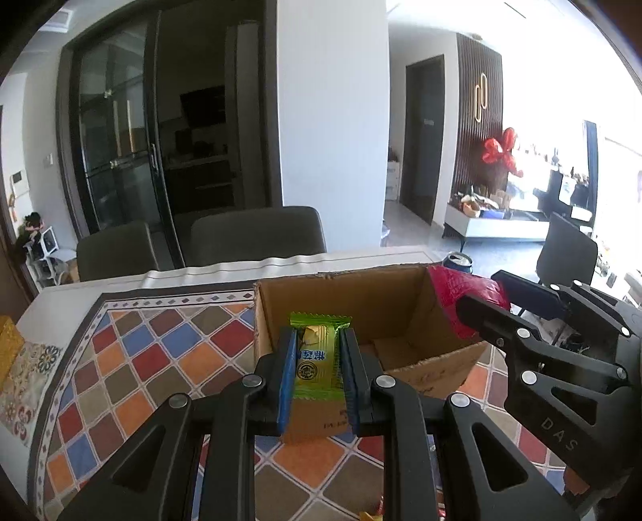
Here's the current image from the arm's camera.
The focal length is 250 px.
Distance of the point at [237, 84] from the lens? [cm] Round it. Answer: Approx. 106 cm
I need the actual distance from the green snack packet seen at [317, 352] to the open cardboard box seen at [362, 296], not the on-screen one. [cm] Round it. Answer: Approx. 21 cm
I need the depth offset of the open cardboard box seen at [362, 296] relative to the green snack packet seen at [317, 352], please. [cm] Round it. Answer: Approx. 21 cm
